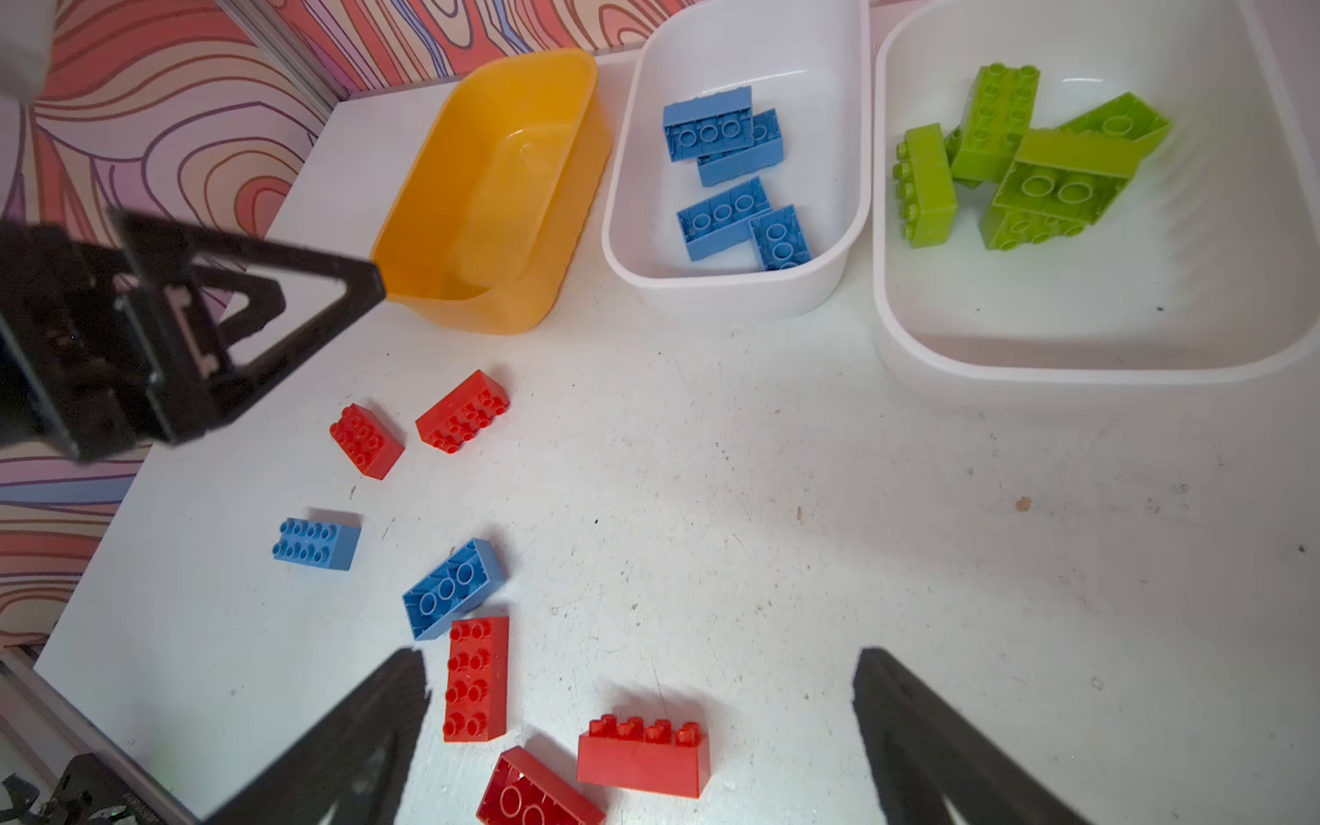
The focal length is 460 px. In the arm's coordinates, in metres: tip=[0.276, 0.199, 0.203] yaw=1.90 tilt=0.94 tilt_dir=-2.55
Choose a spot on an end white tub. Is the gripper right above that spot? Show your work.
End white tub: at (1070, 309)
Where the gripper would land: (745, 647)
Error right in the picture ≈ 0.199 m
Error up in the picture ≈ 0.161 m
Picture right, in the arm's axes = (cos(yaw), sin(yaw)) = (cos(1.90), sin(1.90)) = (-0.323, 0.946)
Picture up, in the arm's axes = (-sin(yaw), cos(yaw)) = (-0.946, -0.323)
Move = error right · picture right + error up · picture up = 0.199 · (-0.323, 0.946) + 0.161 · (-0.946, -0.323) = (-0.217, 0.136) m
Goal = tip + move = (0.276, 0.199) + (-0.217, 0.136) = (0.059, 0.335) m
Distance to move = √((-0.217)² + 0.136²) = 0.256 m
Lined up (within 0.02 m)? 0.256 ≥ 0.02, so no
